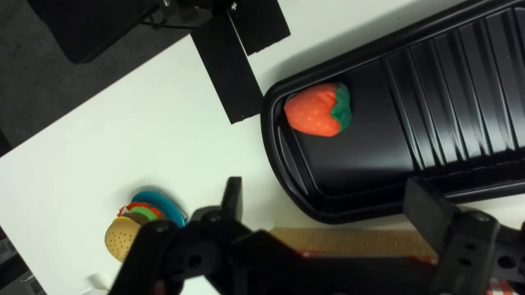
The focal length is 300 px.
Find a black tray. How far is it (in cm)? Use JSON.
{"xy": [361, 159], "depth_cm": 29.9}
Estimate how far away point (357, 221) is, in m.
0.298
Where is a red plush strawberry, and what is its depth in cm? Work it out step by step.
Position in the image: (318, 110)
Edges: (285, 113), (351, 108)
Span in the image = √((351 - 285)² + (113 - 108)²) = 66 px
Actual span ≈ 5.6 cm
Distance from the camera = focal length · actual span / span in the image = 300 · 5.6 / 66 = 25.5 cm
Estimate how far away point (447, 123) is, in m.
0.261
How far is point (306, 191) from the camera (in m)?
0.318
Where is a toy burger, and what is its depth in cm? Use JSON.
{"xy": [123, 237], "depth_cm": 38.2}
